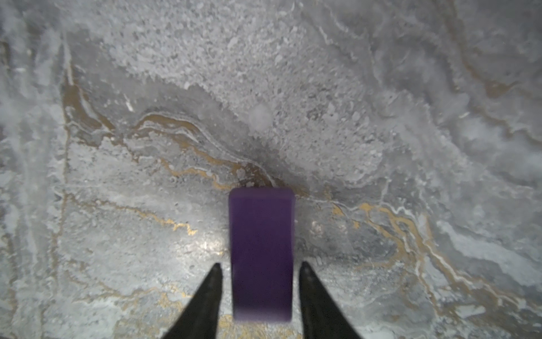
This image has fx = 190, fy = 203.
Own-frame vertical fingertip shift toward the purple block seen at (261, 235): up
